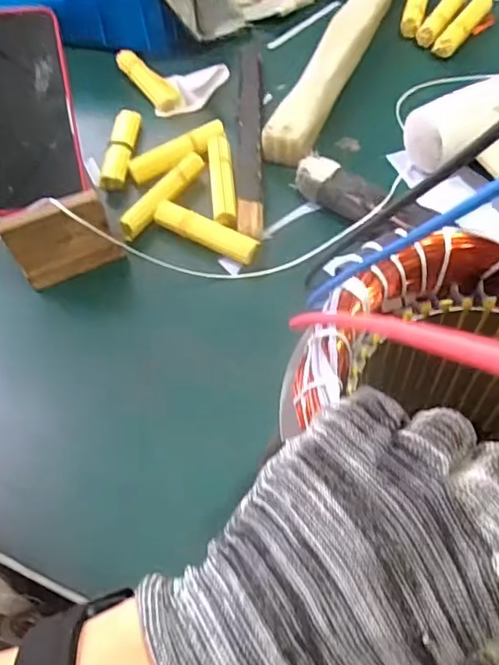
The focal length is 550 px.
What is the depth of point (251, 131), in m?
0.505
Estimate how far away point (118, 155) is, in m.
0.523
